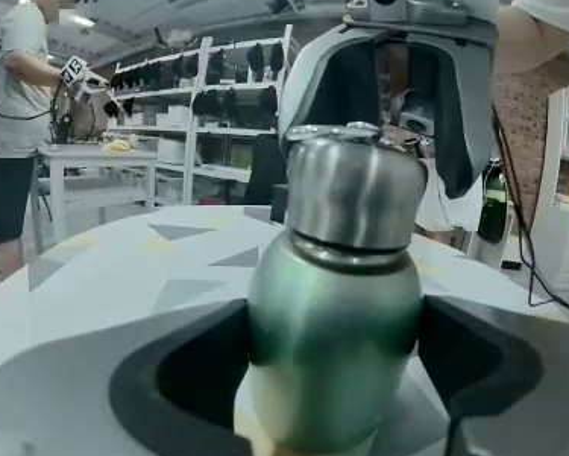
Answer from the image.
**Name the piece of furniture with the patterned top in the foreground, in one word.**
Table

**Estimate the camera's range to the travel cup at (x=337, y=330).**
0.2 feet

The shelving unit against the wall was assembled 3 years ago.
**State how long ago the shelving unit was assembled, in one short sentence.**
It was assembled 3 years ago.

**closest to cam between pixel (x=287, y=49) and pixel (x=187, y=3)?**
Pixel (x=287, y=49)

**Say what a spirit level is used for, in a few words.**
Checking that a surface is level.

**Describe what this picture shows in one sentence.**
A green bottle with a silver metal cap is held between gripper jaws above a white table with a geometric pattern, with shelves and people in the background.

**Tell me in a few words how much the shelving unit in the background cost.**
Can't tell from the photo.

